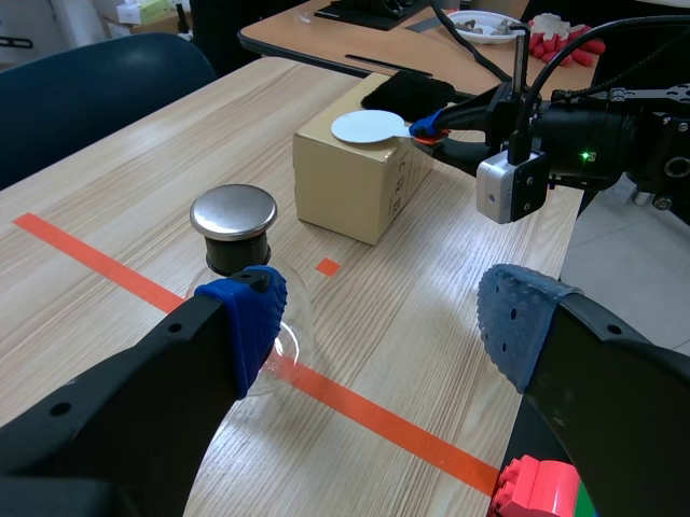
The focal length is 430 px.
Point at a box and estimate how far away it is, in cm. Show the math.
Pixel: (353, 187)
Endpoints: (318, 114), (395, 216)
Apparent size = sqrt((395 - 318)^2 + (216 - 114)^2) = 128 px
Actual size ≈ 13.2 cm
Distance from the camera = focal length * actual size / apparent size = 430 * 13.2 / 128 = 44.3 cm
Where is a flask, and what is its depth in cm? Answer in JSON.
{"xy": [233, 215], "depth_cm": 23.9}
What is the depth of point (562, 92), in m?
0.291
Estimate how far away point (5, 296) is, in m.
0.378
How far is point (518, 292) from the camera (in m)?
0.113
